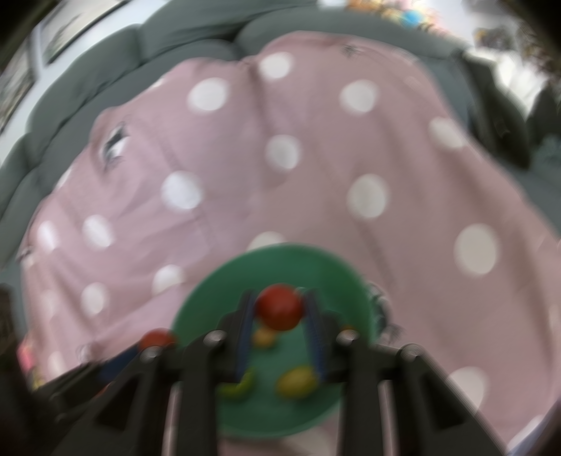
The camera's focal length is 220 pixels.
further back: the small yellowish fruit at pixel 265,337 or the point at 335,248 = The point at 335,248.
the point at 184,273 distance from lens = 385 mm.
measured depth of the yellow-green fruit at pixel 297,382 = 168 mm.
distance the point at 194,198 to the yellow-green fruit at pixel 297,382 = 314 mm.
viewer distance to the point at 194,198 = 346 mm.
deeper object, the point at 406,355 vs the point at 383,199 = The point at 383,199.
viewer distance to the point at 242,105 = 320 mm.
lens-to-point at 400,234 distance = 280 mm.
